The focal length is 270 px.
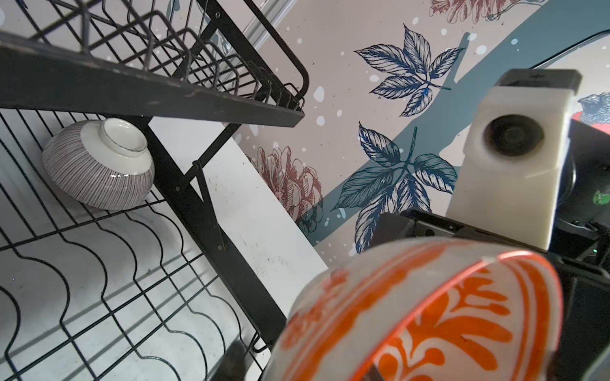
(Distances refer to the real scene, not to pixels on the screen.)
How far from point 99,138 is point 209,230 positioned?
15.9cm

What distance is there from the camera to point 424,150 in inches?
25.41

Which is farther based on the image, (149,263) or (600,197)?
(149,263)

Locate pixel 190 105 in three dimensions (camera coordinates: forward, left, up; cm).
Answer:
(13.2, 5.6, 3.9)

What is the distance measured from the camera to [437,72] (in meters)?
0.610

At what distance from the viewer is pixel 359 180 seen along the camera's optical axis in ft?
2.312

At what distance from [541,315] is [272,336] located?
329 mm

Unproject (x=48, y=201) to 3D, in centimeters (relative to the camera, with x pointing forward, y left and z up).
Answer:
(27.0, 26.4, -1.1)

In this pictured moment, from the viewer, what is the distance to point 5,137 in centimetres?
27.2

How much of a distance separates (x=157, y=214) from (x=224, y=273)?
0.117 m

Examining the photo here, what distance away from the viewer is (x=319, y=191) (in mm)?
745

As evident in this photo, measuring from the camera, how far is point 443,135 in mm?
627

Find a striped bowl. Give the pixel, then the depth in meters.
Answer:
(99, 167), 0.279 meters

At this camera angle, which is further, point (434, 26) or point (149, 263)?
point (434, 26)

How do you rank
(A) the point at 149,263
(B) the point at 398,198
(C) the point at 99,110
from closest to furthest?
(C) the point at 99,110 → (A) the point at 149,263 → (B) the point at 398,198

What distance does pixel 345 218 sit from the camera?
73.5 centimetres

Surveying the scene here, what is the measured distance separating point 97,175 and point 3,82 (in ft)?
0.838

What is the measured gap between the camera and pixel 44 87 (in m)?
0.074
